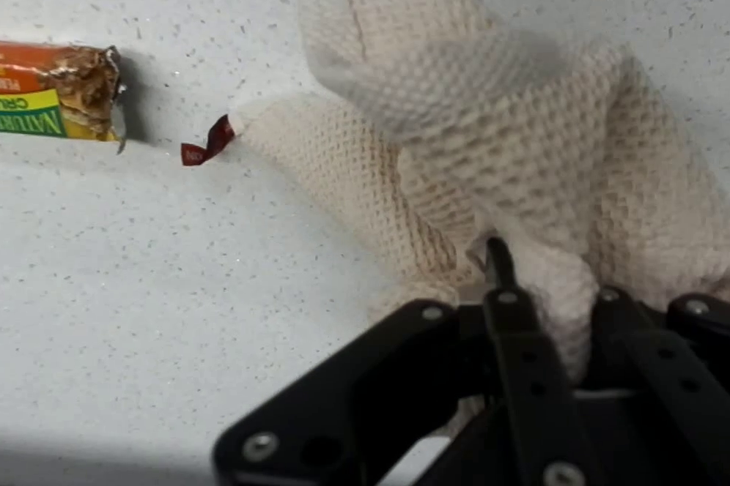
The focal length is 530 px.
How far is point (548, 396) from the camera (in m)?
0.085
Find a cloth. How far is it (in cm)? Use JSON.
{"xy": [492, 129], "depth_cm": 12.8}
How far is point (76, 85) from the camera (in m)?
0.250
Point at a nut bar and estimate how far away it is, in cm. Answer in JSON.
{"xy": [36, 89], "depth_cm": 24.9}
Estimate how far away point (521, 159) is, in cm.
12.9
